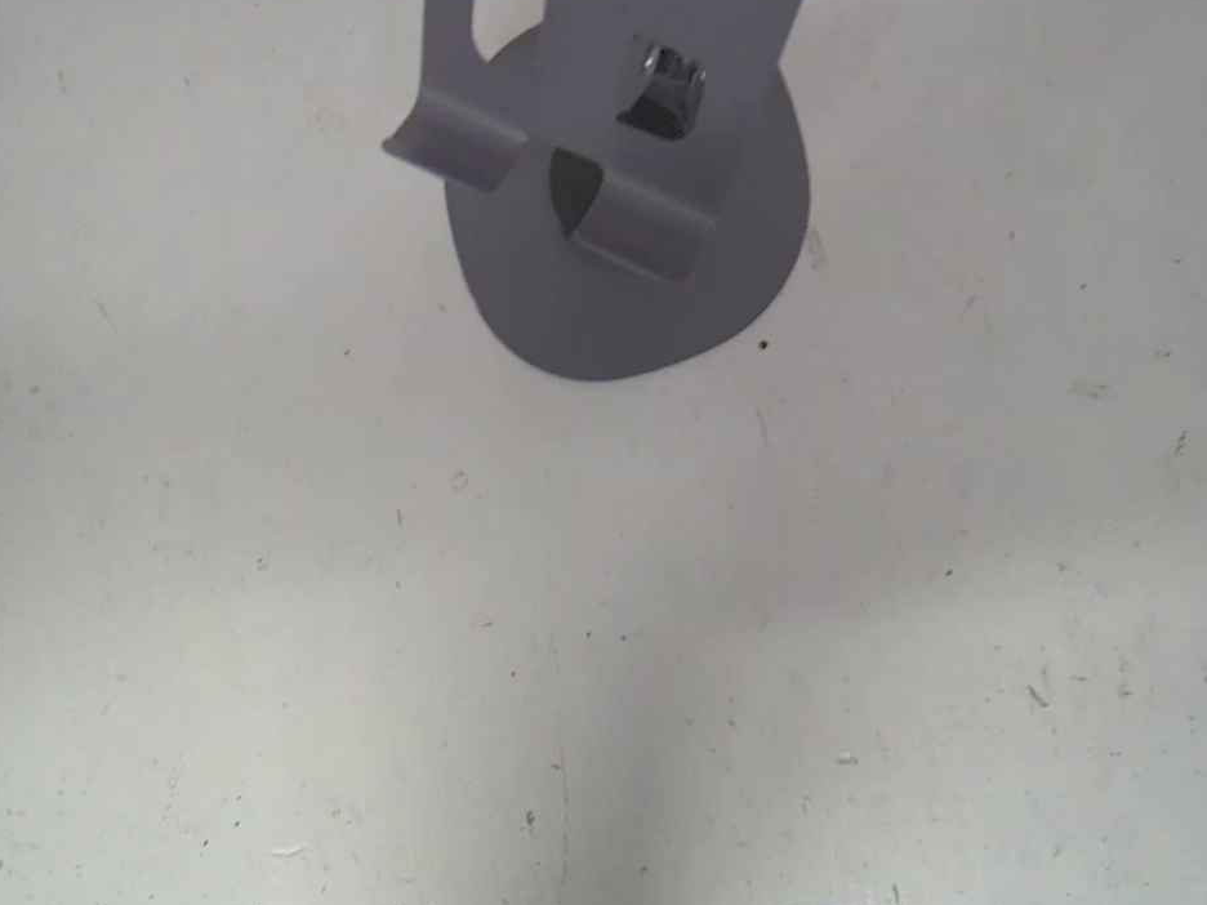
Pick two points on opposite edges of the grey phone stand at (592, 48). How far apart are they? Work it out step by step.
Real size ≈ 5.8 cm
Endpoints: (423, 27), (779, 73)
Size in pixels = √((779 − 423)² + (73 − 27)²) = 359 px
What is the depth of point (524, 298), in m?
0.205
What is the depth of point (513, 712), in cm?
20.7
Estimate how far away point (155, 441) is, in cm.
22.3
